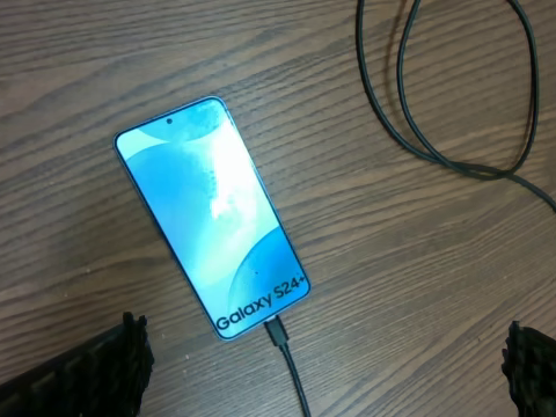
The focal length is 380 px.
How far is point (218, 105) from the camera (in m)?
0.254
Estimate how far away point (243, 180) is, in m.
0.263
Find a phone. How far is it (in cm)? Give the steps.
Pixel: (182, 152)
Edge pixels: (164, 114), (266, 318)
Span in pixels = sqrt((266 - 164)^2 + (318 - 114)^2) = 228 px
Real span ≈ 15.6 cm
Depth = focal length * real span / span in pixels = 380 * 15.6 / 228 = 26.0 cm
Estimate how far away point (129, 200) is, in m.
0.246
